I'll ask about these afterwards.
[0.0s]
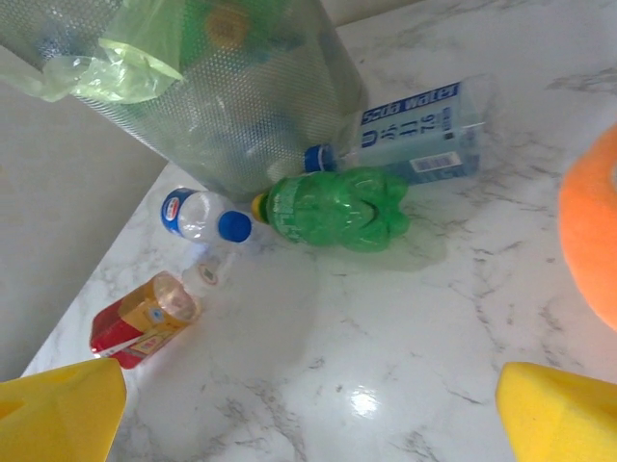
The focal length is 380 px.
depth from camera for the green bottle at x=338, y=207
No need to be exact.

10 inches

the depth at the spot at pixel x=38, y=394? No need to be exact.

3 inches

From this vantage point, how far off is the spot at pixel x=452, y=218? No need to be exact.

11 inches

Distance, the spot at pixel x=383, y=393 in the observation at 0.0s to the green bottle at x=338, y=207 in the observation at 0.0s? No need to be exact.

5 inches

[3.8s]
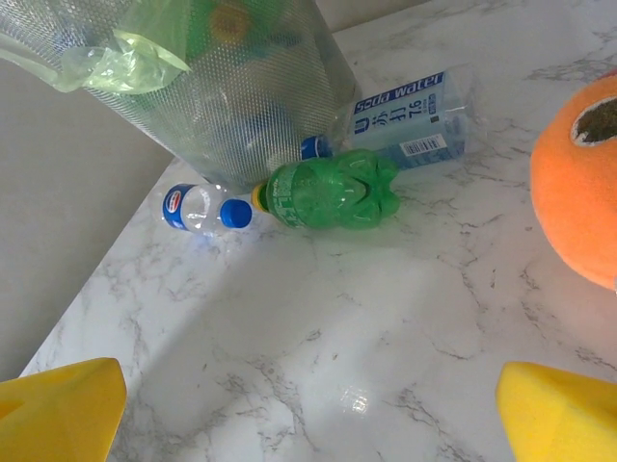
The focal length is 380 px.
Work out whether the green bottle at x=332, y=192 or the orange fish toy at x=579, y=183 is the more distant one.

the green bottle

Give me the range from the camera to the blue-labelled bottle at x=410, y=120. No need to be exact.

11 inches

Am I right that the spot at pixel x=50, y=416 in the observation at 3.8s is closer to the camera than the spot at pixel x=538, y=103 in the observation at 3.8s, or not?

yes

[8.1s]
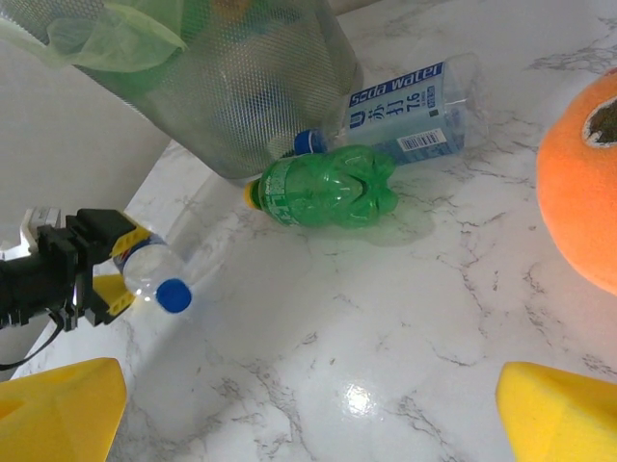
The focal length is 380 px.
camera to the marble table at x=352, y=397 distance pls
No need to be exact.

9 inches

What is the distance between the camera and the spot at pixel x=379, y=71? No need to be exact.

16 inches

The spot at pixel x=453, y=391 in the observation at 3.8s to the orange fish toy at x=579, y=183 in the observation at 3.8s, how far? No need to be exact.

5 inches

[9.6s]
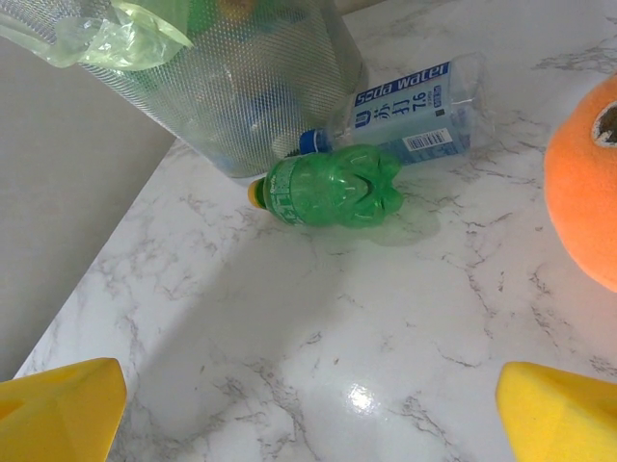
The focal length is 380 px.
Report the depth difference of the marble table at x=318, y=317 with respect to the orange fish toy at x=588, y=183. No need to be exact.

6 inches

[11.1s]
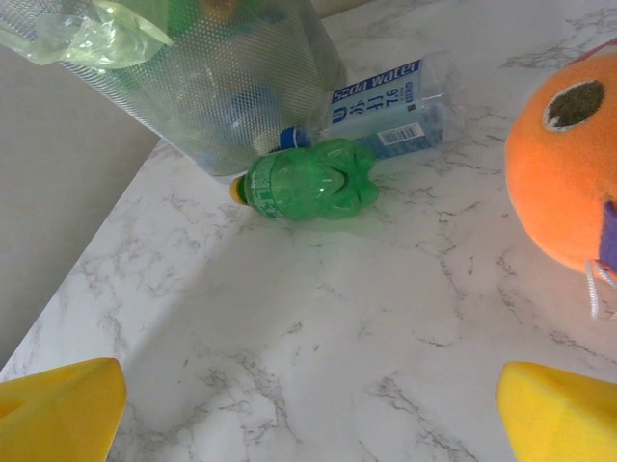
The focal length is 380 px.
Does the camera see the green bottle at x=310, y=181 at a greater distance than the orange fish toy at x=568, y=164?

yes

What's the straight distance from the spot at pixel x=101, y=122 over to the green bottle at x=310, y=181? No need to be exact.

21 inches

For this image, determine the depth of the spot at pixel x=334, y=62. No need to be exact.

16 inches

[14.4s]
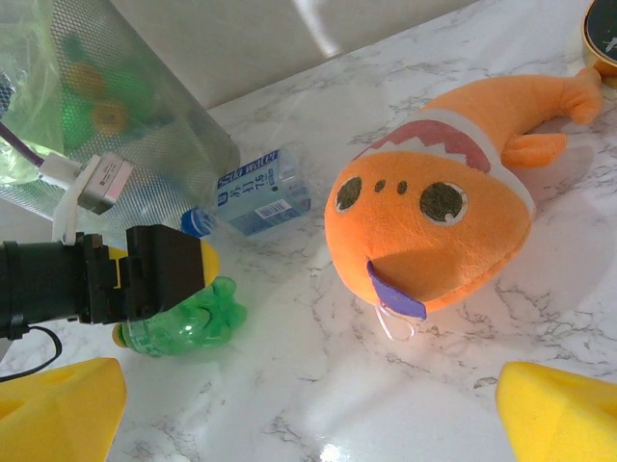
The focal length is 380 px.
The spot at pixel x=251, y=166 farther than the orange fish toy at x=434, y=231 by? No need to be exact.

7 inches

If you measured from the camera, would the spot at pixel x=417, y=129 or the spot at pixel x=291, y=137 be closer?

the spot at pixel x=417, y=129

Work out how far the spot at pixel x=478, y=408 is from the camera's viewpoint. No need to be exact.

8 inches

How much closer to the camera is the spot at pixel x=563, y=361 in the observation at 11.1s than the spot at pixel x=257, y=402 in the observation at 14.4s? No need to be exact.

4 inches

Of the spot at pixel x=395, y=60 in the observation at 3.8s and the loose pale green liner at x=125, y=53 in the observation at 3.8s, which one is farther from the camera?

the spot at pixel x=395, y=60 in the observation at 3.8s

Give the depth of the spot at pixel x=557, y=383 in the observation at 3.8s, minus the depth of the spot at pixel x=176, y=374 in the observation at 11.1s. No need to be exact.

-10 inches

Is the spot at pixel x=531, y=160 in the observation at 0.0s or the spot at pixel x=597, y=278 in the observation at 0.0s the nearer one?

the spot at pixel x=597, y=278 in the observation at 0.0s

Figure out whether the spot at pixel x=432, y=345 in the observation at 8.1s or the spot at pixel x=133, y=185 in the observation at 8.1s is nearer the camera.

the spot at pixel x=432, y=345 in the observation at 8.1s

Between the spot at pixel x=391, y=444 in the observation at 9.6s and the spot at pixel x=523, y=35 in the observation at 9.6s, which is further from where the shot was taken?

the spot at pixel x=523, y=35 in the observation at 9.6s

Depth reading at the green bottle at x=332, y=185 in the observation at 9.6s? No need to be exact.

11 inches

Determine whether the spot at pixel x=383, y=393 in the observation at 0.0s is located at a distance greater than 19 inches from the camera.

no

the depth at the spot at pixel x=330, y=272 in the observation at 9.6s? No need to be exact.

12 inches

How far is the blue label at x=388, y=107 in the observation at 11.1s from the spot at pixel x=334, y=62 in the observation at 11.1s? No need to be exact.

7 inches

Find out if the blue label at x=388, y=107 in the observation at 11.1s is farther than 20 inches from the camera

no

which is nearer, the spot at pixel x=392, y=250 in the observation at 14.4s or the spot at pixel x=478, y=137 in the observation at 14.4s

the spot at pixel x=392, y=250 in the observation at 14.4s

